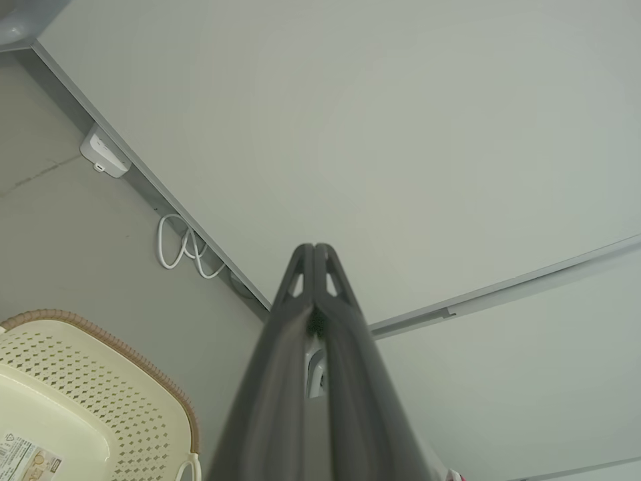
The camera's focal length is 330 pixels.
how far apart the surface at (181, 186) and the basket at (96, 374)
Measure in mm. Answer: 398 mm
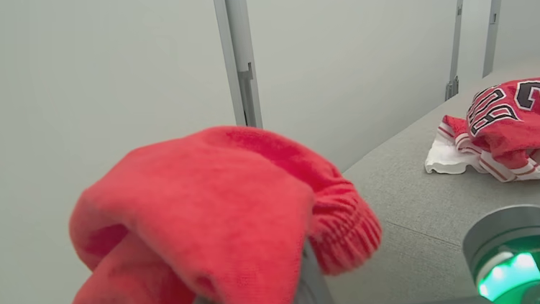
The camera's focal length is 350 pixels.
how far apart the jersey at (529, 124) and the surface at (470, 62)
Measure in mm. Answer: 1121 mm
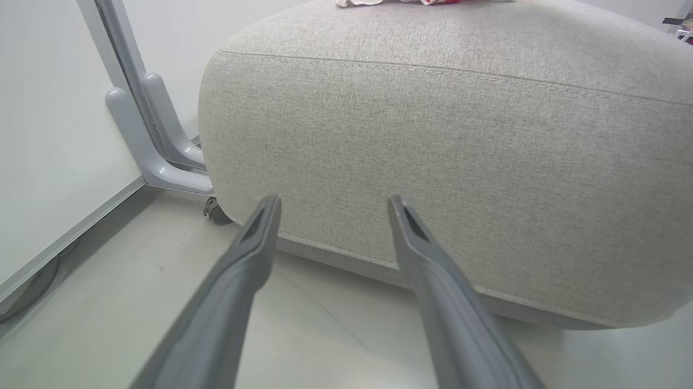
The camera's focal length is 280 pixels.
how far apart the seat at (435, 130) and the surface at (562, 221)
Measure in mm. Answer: 127 mm
